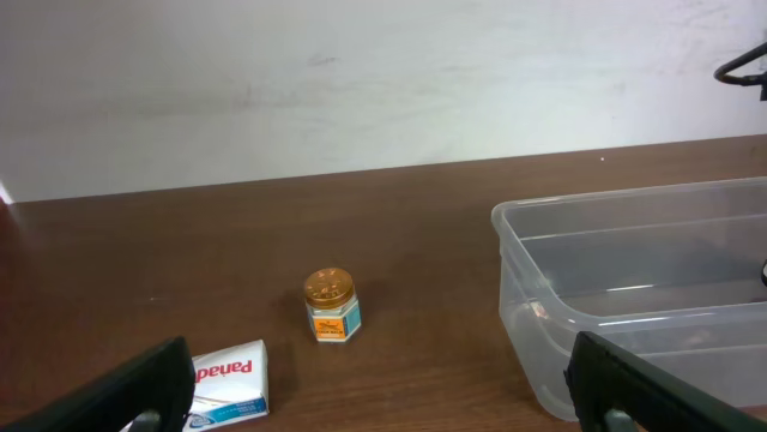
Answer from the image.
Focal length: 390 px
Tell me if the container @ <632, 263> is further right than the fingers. yep
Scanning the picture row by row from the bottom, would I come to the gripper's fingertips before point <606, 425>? Nope.
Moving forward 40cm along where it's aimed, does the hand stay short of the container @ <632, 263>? nope
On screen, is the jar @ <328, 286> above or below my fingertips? In the picture, the jar @ <328, 286> is above the fingertips.
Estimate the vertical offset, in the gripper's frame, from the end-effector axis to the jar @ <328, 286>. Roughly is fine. Move 11cm down.
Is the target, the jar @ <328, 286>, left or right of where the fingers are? The jar @ <328, 286>? left.
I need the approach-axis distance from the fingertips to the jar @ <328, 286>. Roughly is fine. About 17cm.
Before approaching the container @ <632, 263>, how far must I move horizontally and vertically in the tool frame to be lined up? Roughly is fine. Move 21cm to the right and 11cm down.
